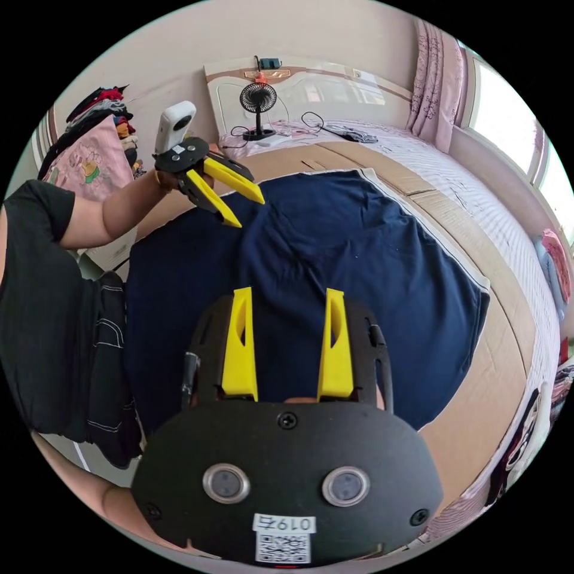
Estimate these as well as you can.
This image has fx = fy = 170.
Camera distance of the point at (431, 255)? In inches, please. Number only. 12.7
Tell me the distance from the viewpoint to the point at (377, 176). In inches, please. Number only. 21.6
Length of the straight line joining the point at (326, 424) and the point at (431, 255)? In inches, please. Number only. 18.2
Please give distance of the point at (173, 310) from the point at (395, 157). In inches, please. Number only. 56.2
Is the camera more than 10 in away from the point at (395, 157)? Yes
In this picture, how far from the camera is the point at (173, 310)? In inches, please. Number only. 11.7
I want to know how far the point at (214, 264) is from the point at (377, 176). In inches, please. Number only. 27.9
